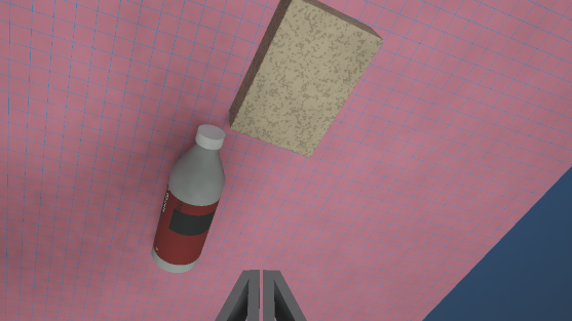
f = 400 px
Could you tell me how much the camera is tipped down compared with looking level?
54°
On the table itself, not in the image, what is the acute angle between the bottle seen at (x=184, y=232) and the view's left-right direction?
70°
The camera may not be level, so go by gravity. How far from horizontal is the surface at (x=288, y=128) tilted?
0°
